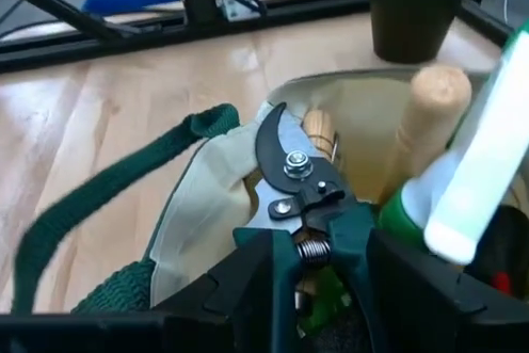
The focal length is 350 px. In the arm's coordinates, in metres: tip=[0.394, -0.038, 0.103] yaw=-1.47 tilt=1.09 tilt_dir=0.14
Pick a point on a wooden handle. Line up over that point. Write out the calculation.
Wooden handle: at (438, 101)
Going straight down, the gripper lands at: (320, 244)
Error right in the picture ~ 0.037 m
Error up in the picture ~ 0.026 m
Picture right, in the arm's axes = (cos(yaw), sin(yaw)) = (cos(-1.47), sin(-1.47)) = (0.101, -0.995)
Picture up, in the arm's axes = (-sin(yaw), cos(yaw)) = (0.995, 0.101)
Move = error right * picture right + error up * picture up = 0.037 * (0.101, -0.995) + 0.026 * (0.995, 0.101) = (0.030, -0.034) m
New position = tip + move = (0.394, -0.038) + (0.030, -0.034) = (0.424, -0.072) m
Length of the move = sqrt(0.030**2 + (-0.034)**2) = 0.045 m
Already lined up (within 0.02 m)? 0.045 >= 0.02, so no
